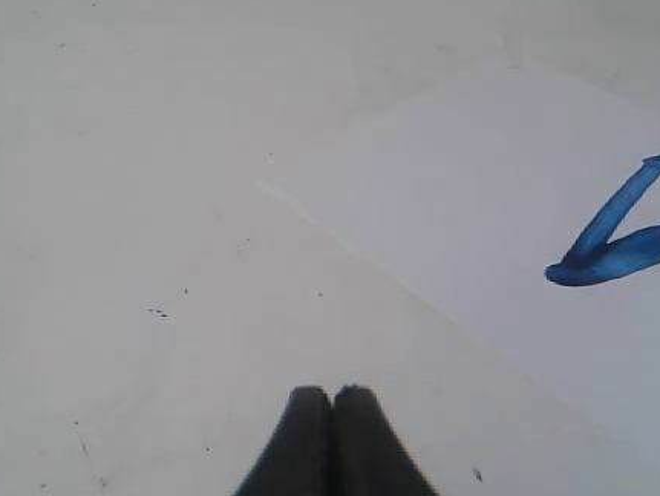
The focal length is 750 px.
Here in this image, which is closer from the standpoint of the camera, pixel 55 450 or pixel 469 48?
pixel 55 450

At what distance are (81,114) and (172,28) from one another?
11.8cm

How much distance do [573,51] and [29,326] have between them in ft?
1.26

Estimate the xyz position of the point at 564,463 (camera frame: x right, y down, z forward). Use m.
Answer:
(0.083, 0.076, 0.271)

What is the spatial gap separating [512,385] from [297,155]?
0.598ft

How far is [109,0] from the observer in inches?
21.96

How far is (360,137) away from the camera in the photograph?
0.43 meters

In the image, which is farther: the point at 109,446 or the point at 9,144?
the point at 9,144

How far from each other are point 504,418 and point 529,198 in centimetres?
14.2

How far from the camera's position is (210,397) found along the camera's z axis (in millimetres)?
290

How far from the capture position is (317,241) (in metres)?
0.36

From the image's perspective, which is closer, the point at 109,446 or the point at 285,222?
the point at 109,446

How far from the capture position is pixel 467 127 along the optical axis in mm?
439

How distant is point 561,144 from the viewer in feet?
1.40

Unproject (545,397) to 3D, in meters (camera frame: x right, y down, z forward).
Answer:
(0.083, 0.057, 0.293)

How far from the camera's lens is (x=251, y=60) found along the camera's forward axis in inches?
19.57

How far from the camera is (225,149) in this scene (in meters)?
0.42

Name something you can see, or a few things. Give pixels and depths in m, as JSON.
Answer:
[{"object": "table", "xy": [65, 215], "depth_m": 0.375}, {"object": "paper", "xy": [568, 369], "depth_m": 0.304}]
